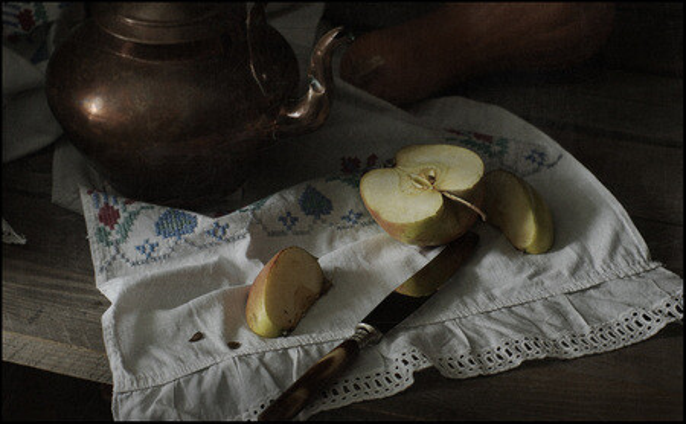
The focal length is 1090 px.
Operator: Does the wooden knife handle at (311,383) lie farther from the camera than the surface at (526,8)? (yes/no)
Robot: No.
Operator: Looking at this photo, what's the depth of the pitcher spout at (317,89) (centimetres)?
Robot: 68.5 centimetres.
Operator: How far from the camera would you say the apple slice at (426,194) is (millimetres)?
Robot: 681 millimetres.
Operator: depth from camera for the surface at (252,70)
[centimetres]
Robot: 67.2 centimetres.
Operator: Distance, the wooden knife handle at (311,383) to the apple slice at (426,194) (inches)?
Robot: 5.8 inches.
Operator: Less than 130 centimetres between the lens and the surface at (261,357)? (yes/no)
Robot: Yes.
